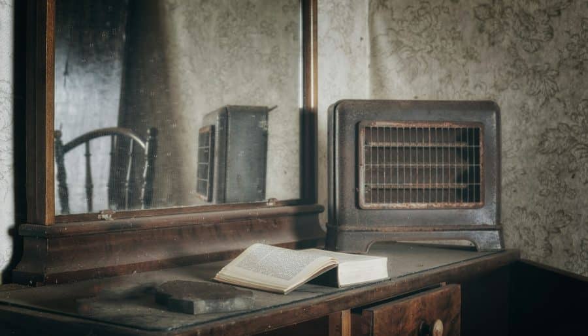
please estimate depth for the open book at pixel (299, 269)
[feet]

4

